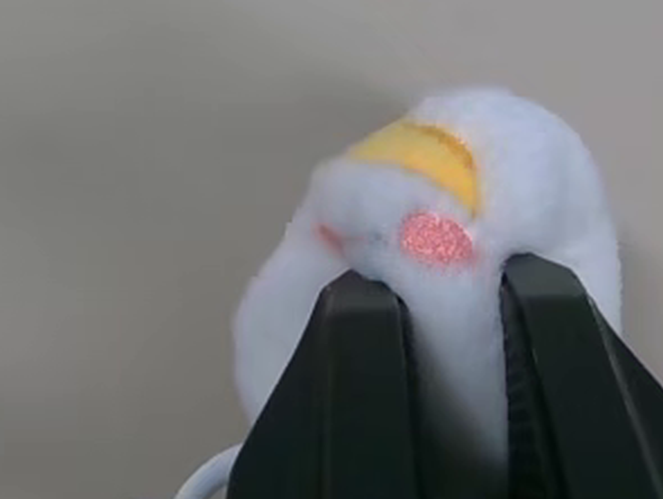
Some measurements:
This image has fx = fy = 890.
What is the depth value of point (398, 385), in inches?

2.7 inches.

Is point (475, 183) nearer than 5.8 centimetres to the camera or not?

No.

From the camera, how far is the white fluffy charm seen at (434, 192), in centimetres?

8.8 centimetres.

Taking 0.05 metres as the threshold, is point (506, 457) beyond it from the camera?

Yes.

